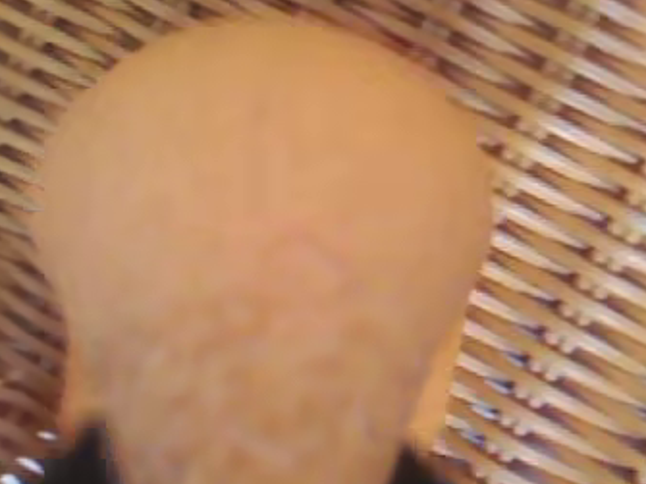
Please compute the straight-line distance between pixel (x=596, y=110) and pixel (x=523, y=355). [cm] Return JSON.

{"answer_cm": 4.1}

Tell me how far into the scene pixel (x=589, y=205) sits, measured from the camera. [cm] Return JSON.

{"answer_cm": 16.2}

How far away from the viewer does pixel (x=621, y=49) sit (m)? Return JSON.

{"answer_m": 0.158}

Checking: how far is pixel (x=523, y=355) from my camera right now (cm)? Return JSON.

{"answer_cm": 16.7}

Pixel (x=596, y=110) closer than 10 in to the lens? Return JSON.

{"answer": true}

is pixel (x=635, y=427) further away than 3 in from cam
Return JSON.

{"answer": true}

